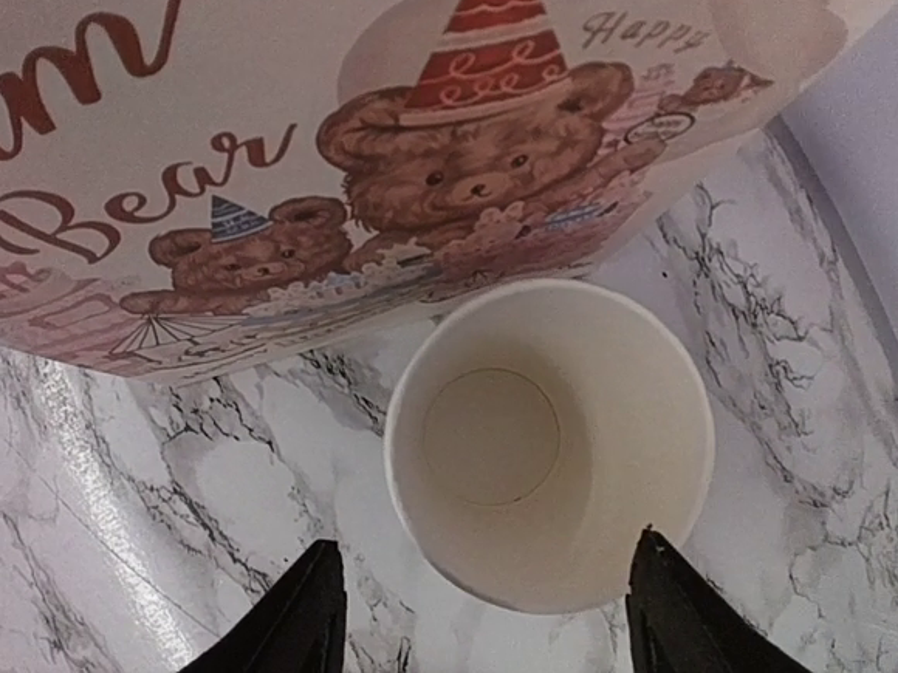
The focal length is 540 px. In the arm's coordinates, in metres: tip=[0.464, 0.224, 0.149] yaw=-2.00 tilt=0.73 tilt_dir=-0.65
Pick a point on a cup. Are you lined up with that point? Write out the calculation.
Cup: pixel (550, 443)
Where the gripper would land if it went straight down: (428, 493)
Gap right in the image: about 0.051 m
Gap up in the image: about 0.022 m
Image right, in the arm's axes = (cos(yaw), sin(yaw)) = (cos(-2.00), sin(-2.00)) = (-0.416, -0.909)
Image up, in the arm's axes = (-sin(yaw), cos(yaw)) = (0.909, -0.416)
Move = gap right * image right + gap up * image up = 0.051 * (-0.416, -0.909) + 0.022 * (0.909, -0.416) = (-0.001, -0.056) m
Goal = tip + move = (0.464, 0.224) + (-0.001, -0.056) = (0.463, 0.168) m
Length of the move = sqrt((-0.001)^2 + (-0.056)^2) = 0.056 m
Lined up (within 0.02 m)? 0.056 >= 0.02, so no
